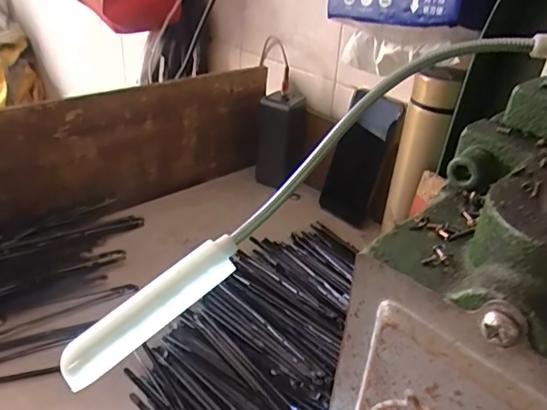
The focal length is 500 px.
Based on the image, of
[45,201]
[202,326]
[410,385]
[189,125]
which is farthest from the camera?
[189,125]

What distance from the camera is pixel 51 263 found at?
0.51 m

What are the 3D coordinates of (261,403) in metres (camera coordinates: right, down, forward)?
(-0.009, 0.158, 0.395)

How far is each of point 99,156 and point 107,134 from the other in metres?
0.03

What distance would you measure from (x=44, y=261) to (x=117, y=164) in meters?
0.17

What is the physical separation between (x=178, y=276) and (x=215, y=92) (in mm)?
492

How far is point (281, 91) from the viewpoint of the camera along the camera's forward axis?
69.7 centimetres

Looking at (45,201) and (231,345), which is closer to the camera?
(231,345)

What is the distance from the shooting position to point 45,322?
0.46 m

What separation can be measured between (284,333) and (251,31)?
519 millimetres

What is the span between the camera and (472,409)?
134mm

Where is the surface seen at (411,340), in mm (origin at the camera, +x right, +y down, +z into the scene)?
(39, 39, 143)

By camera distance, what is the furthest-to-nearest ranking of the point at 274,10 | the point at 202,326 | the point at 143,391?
the point at 274,10 > the point at 202,326 > the point at 143,391

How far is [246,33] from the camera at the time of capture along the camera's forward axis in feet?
2.60

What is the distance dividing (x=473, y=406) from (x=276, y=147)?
0.62 m

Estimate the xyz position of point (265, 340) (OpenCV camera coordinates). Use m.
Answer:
(-0.007, 0.120, 0.440)

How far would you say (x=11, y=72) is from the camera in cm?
149.2

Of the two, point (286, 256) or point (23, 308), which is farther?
point (286, 256)

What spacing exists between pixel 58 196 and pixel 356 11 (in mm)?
385

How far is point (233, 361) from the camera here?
42.5 cm

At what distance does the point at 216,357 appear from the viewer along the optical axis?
429 mm

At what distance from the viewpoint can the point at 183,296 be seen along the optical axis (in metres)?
0.22

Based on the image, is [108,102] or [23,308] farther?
[108,102]
